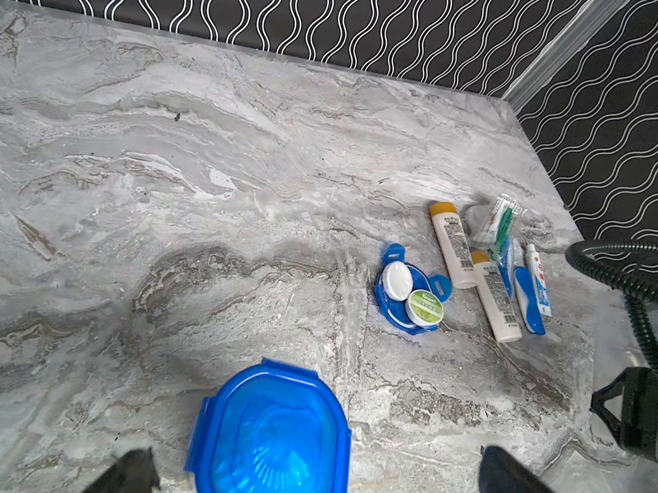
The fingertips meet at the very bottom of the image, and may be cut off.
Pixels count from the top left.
Left of the end effector or right of it, where's the blue lid at (268, 460)?
Answer: left
Determine the axial distance between the fingertips and the blue lid at (268, 460). Report lengths in centimeters.
Answer: 6.1
